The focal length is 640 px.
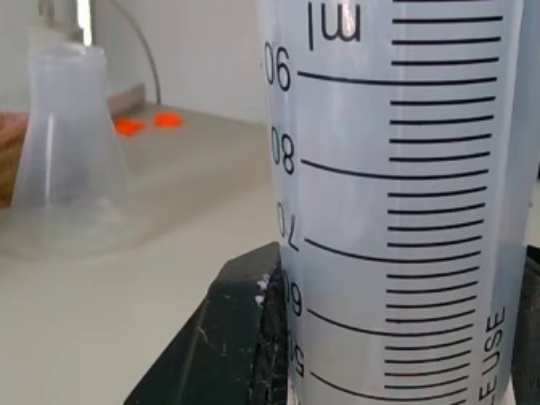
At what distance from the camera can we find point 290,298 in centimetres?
8.8

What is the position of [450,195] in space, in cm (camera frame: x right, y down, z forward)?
(2.0, -0.1, 7.0)

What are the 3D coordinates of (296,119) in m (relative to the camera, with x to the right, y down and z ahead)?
(0.003, -0.010, 0.074)

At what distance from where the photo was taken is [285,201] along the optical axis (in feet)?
0.273

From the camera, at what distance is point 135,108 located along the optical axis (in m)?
0.744

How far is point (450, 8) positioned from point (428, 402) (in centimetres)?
5.0

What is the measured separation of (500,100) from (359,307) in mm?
30

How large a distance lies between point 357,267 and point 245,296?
0.047ft

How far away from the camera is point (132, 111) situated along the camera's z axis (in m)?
0.737

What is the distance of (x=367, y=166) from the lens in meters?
0.070

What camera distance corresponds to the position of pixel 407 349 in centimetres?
7.9

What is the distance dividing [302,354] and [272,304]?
0.038ft

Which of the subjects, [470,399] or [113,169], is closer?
[470,399]

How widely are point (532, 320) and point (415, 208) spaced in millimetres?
26

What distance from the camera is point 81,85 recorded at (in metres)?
0.432

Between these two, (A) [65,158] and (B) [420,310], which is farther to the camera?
(A) [65,158]

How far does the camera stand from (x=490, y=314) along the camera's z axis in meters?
0.079

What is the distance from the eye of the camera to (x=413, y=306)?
0.076 meters

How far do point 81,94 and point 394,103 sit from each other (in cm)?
39.5

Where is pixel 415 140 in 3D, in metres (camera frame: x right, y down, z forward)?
(0.016, -0.007, 0.068)
